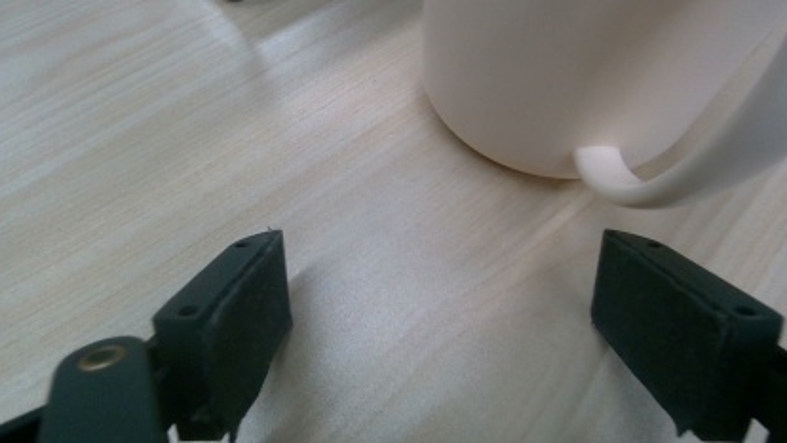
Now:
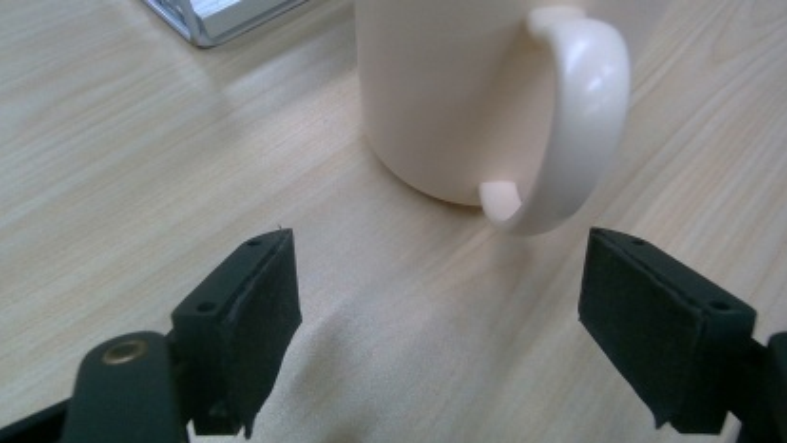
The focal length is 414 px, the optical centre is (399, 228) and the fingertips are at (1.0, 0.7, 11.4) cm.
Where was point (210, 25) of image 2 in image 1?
out of view
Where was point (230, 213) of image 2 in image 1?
[269, 183]
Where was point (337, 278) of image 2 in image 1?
[397, 260]
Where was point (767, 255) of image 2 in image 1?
out of view
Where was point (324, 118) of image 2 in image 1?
[373, 78]
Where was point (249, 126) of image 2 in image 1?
[289, 85]
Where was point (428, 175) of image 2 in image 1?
[509, 139]
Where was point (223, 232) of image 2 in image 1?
[261, 205]
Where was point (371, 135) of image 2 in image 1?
[433, 94]
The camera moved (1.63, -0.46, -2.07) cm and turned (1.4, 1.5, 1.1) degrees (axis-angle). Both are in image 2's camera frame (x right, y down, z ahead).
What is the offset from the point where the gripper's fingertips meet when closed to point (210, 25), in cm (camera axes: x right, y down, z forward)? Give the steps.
Match in image 1: out of view, so can't triangulate
Estimated depth ≈ 17.2 cm
Right of the camera ≈ -8.0 cm
Down from the camera ≈ -8.5 cm
From the fingertips = (right, down, depth) - fingertips = (-8.0, -8.5, 17.2) - (1.0, 0.7, 11.4) = (-9.0, -9.2, 5.8) cm
Between the fingers? no
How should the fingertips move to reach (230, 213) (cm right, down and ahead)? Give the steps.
Match in image 1: (269, 183)
Lens distortion: small
Without the rotation = (269, 183) rotated by (-1.4, -1.5, -1.1) degrees = (257, 195)
Parallax in x = 257 - 230 = 27 px
Pixels from centre = 257 - 399 = -142 px
Depth = (focal length * move right - pixels from centre * move ahead) / parallax = (414 * 1.63 - (-142) * (-2.07)) / 27 = (674.82 - 293.94) / 27 = 380.88 / 27 = 14.1 cm
Right of the camera = (x - centre x) * depth / focal length = (230 - 399) * 14.1 / 414 = -5.8 cm
Down from the camera = (y - centre y) * depth / focal length = (213 - 228) * 14.1 / 414 = -0.5 cm
From the fingertips = (right, down, depth) - fingertips = (-5.8, -0.5, 14.1) - (1.0, 0.7, 11.4) = (-6.8, -1.2, 2.7) cm
Between the fingers? no
